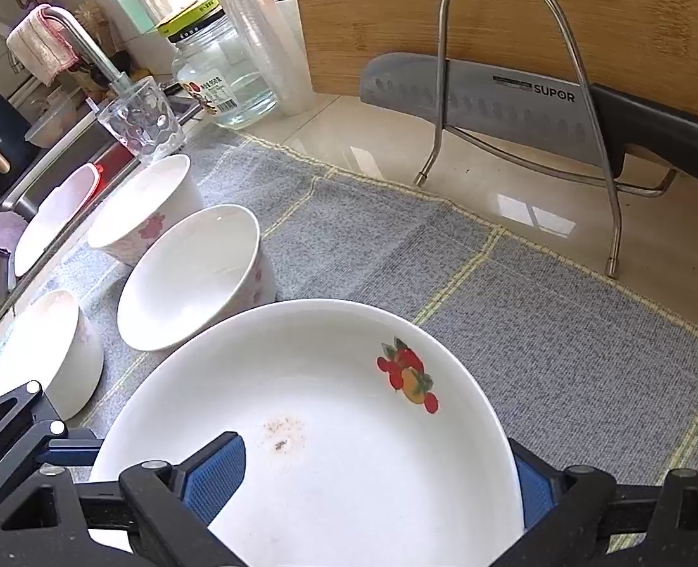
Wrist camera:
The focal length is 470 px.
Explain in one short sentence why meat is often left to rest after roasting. Resting lets the juices settle back through the meat, so less is lost when it is cut.
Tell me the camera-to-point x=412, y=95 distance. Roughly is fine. 0.28 metres.
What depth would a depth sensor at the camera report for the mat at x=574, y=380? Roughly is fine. 0.19 metres.
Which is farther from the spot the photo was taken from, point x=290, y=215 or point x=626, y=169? Point x=290, y=215.
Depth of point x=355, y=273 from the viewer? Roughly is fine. 0.29 metres.
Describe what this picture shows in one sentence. A gripper with blue pads is at a white dish with a fruit design on a kitchen counter, with white bowls on a grey cloth, a glass jar, a sink and a large knife nearby.
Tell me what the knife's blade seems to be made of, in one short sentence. The blade seems to be made of metal, probably steel.
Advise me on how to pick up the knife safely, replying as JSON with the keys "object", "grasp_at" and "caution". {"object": "knife", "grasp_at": "the black handle", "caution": "Keep clear of the blade's edge and avoid catching it on the metal wire stand in front of it."}
